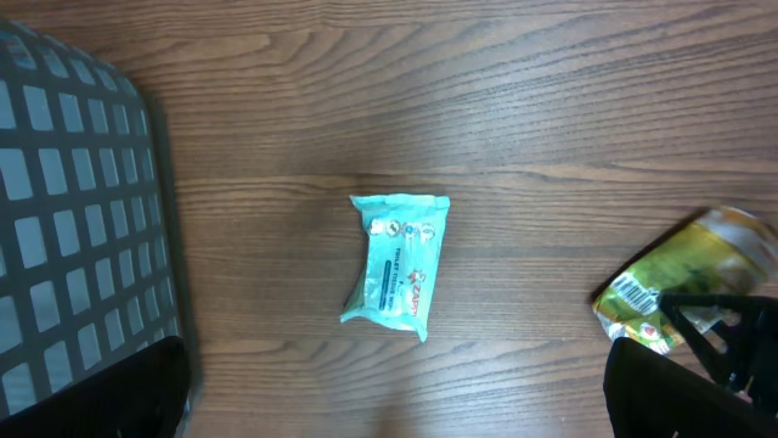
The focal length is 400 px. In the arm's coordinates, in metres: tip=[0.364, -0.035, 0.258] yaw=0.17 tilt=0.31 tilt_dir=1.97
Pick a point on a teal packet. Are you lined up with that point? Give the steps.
Teal packet: pixel (404, 218)
Spot straight below the gripper: (411, 213)
Error right in the image: about -0.007 m
Error up in the image: about -0.004 m
Image right, in the arm's axes = (cos(yaw), sin(yaw)) = (cos(0.17), sin(0.17)) = (0.986, 0.169)
Image up, in the arm's axes = (-sin(yaw), cos(yaw)) = (-0.169, 0.986)
Move = error right * image right + error up * image up = -0.007 * (0.986, 0.169) + (-0.004) * (-0.169, 0.986) = (-0.006, -0.005) m
Target = tip + move = (0.364, -0.035) + (-0.006, -0.005) = (0.358, -0.040) m
Length of the move = sqrt((-0.006)^2 + (-0.005)^2) = 0.008 m
Lined up (within 0.02 m)? 0.008 < 0.02, so yes
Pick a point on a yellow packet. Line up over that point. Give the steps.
Yellow packet: pixel (717, 259)
Spot straight below the gripper: (411, 213)
Error right in the image: about 0.253 m
Error up in the image: about -0.032 m
Image right, in the arm's axes = (cos(yaw), sin(yaw)) = (cos(0.17), sin(0.17)) = (0.986, 0.169)
Image up, in the arm's axes = (-sin(yaw), cos(yaw)) = (-0.169, 0.986)
Move = error right * image right + error up * image up = 0.253 * (0.986, 0.169) + (-0.032) * (-0.169, 0.986) = (0.255, 0.011) m
Target = tip + move = (0.364, -0.035) + (0.255, 0.011) = (0.619, -0.024) m
Length of the move = sqrt(0.255^2 + 0.011^2) = 0.255 m
Lined up before the move (within 0.02 m)? 0.255 >= 0.02, so no
